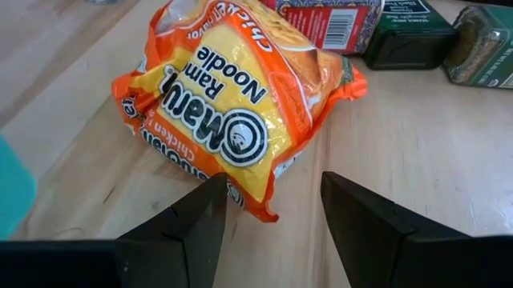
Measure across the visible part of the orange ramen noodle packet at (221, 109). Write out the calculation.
Real size ≈ 9.4 cm
Edge pixels: (183, 168), (283, 18)
Size in pixels = √((283 − 183)² + (168 − 18)²) = 180 px
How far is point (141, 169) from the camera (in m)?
0.139
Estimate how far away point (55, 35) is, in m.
0.214
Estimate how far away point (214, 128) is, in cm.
11.3
